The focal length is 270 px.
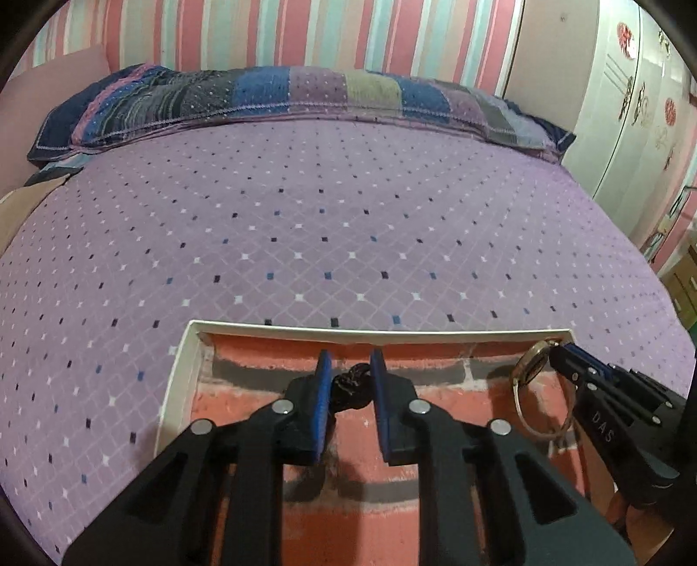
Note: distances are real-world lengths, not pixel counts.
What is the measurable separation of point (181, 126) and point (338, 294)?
0.734 m

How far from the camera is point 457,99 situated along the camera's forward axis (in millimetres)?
697

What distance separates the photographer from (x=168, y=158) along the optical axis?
430 millimetres

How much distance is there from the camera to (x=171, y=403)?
0.412ft

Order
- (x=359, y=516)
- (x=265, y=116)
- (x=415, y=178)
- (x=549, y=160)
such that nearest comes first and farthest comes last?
(x=359, y=516) → (x=415, y=178) → (x=265, y=116) → (x=549, y=160)

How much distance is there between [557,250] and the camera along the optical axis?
349 millimetres

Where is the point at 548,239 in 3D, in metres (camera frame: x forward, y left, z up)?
(0.365, -0.344, 0.081)

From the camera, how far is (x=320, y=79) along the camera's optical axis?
0.606 meters

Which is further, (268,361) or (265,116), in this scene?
(265,116)

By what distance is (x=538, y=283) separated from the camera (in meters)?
0.286

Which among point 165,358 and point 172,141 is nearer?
point 165,358

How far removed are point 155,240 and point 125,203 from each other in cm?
16.5

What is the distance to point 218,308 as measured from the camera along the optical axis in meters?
0.212

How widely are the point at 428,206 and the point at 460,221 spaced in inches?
1.99

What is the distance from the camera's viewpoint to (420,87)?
670 millimetres

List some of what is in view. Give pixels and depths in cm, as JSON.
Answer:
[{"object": "white-rimmed tray", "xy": [178, 383], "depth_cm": 13.8}]

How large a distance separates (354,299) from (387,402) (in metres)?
0.160

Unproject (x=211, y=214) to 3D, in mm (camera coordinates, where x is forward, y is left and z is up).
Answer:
(298, 172, 90)
